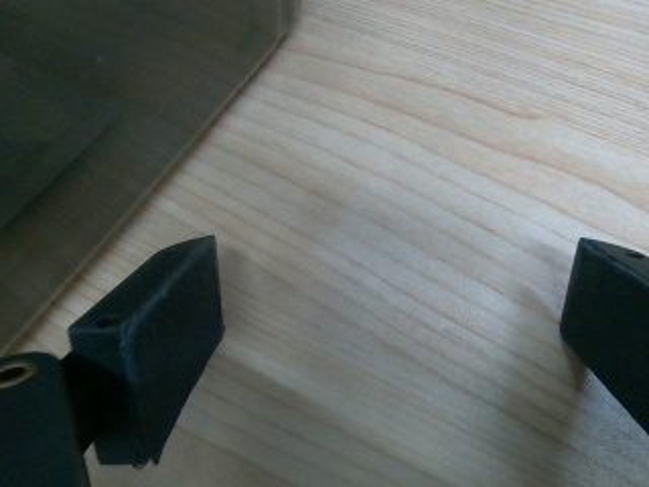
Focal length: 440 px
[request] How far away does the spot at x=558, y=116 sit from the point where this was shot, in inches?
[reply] The depth is 5.0 inches.
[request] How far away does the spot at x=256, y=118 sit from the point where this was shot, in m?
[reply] 0.133 meters or so.
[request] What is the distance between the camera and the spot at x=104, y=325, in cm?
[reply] 6.4 centimeters, roughly.
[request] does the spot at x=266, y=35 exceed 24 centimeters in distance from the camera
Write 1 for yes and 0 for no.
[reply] 0
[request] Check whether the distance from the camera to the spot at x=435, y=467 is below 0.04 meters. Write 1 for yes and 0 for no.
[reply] 0
